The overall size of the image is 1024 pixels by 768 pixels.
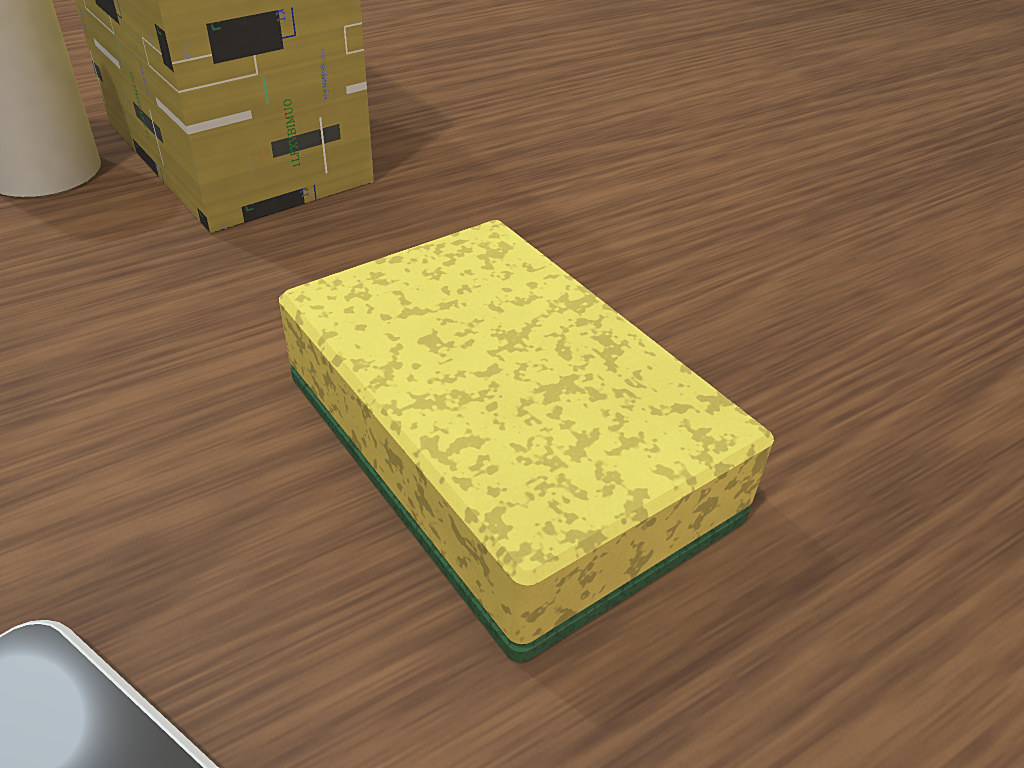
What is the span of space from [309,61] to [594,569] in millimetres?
205

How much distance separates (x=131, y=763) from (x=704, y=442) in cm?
13.2

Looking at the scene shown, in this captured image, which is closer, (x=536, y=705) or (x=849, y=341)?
(x=536, y=705)

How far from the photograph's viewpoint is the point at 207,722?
0.173m

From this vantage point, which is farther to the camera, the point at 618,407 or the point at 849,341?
the point at 849,341

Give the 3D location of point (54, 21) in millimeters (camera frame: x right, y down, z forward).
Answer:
(-158, -125, 298)

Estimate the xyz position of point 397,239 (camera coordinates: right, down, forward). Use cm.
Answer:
(-4.1, -5.2, 30.8)

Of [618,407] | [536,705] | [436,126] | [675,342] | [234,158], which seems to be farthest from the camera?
[436,126]

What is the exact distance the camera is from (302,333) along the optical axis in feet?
0.732

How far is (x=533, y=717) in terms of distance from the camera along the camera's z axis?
177 mm

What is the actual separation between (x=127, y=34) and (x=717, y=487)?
246mm

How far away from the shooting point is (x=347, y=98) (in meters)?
0.309

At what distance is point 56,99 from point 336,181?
100mm

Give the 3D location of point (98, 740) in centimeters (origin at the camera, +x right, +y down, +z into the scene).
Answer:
(-7.7, 6.7, 16.1)

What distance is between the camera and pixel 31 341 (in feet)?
0.848

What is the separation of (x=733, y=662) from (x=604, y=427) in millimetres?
58

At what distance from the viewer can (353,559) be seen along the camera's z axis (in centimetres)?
20.4

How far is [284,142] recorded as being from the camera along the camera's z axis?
30.3 cm

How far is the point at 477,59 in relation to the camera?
43.4cm

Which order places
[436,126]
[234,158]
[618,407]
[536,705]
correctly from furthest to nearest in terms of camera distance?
[436,126] > [234,158] > [618,407] > [536,705]

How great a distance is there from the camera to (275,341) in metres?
0.263

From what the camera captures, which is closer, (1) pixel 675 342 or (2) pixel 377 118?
(1) pixel 675 342

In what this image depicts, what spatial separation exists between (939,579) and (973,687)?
0.028 meters
